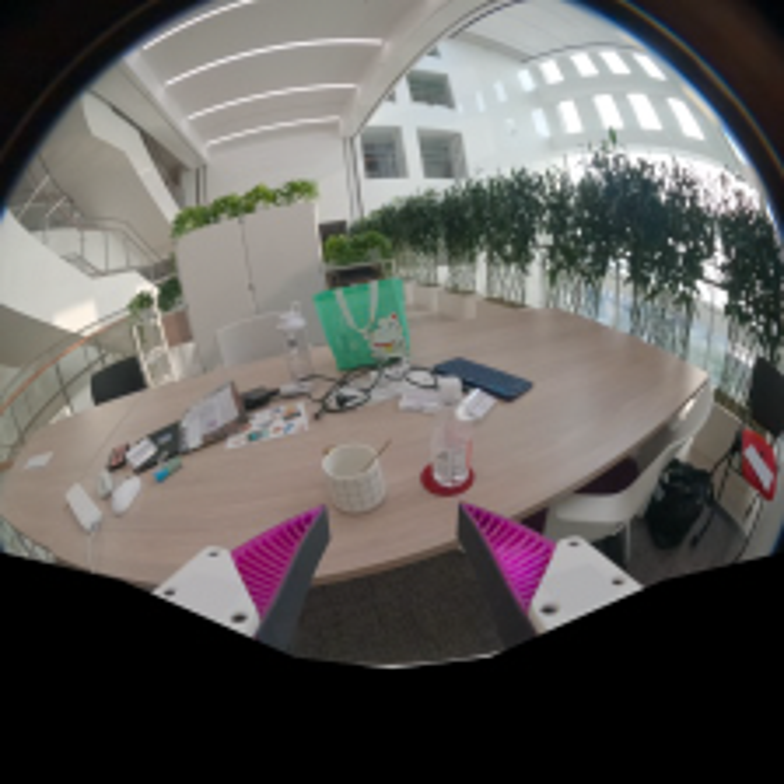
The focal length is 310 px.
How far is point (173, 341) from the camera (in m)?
2.679
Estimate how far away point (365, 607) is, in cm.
99.7
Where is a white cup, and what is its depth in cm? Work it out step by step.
Position in the image: (355, 491)
Edges: (327, 485), (378, 472)
Apparent span = √((378 - 327)² + (485 - 472)²) = 53 px
Physical span ≈ 7.6 cm
Depth = focal length × physical span / apparent span = 310 × 7.6 / 53 = 44.5 cm
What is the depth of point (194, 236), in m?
2.269
